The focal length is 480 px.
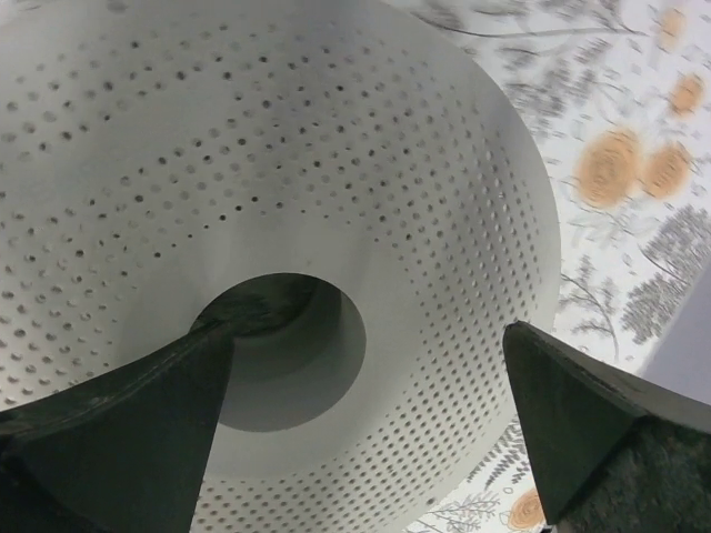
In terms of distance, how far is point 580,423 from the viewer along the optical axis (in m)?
0.094

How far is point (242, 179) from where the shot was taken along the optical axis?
0.127 meters

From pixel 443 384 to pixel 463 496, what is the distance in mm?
176

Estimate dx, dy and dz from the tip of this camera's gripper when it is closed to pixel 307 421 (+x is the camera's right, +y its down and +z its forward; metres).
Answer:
(-0.020, 0.031, 0.009)

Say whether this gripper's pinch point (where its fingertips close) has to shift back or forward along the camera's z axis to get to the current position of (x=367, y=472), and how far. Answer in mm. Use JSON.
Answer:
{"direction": "forward", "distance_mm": 22}

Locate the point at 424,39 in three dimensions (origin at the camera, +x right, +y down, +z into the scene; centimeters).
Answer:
(1.9, -6.2, 13.1)

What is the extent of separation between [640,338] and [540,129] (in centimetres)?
16.8

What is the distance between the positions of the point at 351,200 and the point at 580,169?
0.152 meters

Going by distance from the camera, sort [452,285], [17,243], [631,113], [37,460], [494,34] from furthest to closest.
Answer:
[631,113] > [494,34] > [452,285] > [17,243] > [37,460]

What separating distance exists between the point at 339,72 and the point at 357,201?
35mm

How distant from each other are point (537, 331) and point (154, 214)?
10.5cm

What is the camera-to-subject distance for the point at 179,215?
0.125 meters

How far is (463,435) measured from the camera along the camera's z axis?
181 millimetres

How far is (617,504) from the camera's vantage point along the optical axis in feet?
0.262

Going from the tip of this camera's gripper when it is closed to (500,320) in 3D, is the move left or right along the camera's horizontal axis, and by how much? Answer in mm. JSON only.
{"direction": "right", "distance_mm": 47}

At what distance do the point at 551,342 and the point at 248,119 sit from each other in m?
0.095

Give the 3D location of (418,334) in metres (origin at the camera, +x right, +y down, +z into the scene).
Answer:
(0.021, 0.023, 0.159)

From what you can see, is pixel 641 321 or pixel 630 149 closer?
pixel 630 149

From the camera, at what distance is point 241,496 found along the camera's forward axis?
15.9 centimetres

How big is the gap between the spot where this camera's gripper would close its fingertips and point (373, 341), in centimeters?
0.8

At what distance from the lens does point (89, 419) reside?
76 mm

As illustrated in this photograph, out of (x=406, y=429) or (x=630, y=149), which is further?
(x=630, y=149)

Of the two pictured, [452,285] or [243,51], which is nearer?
[243,51]

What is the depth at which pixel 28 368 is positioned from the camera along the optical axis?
12.4 centimetres

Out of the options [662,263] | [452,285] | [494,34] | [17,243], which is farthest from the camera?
[662,263]

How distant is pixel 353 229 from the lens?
0.141 m

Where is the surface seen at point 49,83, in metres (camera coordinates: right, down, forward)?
(-0.068, -0.040, 0.108)
